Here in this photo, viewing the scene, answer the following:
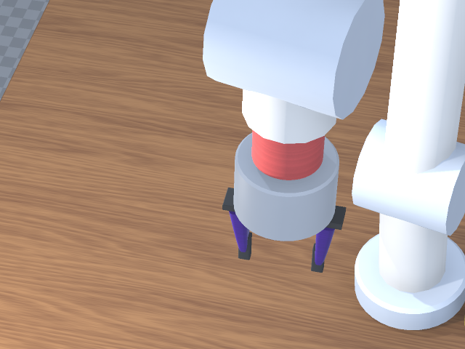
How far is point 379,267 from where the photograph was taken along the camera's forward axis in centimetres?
178.4

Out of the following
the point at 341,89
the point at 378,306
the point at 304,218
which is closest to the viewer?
the point at 341,89

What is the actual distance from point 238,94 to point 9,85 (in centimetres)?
27.9

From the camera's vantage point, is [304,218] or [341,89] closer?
[341,89]

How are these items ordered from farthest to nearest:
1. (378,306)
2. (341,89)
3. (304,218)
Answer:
(378,306) → (304,218) → (341,89)

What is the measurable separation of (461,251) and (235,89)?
379 mm

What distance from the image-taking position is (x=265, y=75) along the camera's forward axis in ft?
3.837

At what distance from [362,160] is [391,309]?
18.4 cm

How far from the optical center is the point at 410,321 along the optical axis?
1765 mm

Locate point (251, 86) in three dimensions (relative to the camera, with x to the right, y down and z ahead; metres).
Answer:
(0.013, -0.061, 1.189)

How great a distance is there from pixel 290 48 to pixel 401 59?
44.9 cm

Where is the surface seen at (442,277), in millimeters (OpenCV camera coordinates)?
(220, 107, 1782)

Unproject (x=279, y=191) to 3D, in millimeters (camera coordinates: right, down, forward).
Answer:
(34, 13, 1255)

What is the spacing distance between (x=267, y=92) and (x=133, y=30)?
95.1 cm

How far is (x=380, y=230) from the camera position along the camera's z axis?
174.4 cm

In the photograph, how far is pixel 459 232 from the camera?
73.59 inches

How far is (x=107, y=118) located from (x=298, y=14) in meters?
0.883

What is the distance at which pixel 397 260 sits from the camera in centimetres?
174.0

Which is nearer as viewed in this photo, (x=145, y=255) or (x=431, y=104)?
(x=431, y=104)

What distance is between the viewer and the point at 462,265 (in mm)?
1792

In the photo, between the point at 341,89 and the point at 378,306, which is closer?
the point at 341,89

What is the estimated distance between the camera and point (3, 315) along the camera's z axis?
5.972ft

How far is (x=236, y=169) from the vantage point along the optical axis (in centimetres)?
127.6
